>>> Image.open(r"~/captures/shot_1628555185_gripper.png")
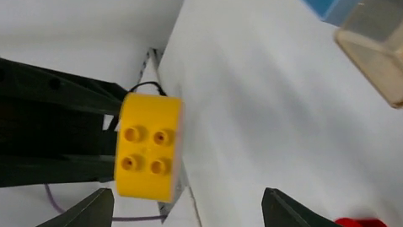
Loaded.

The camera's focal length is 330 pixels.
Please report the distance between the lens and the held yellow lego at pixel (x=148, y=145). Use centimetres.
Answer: 17.5
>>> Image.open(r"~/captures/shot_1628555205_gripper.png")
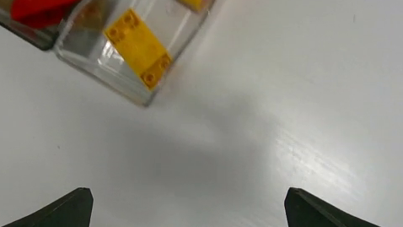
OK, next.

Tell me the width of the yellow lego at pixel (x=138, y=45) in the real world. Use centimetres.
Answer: 3.2
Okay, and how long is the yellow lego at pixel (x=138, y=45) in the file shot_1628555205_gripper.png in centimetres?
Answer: 5.9
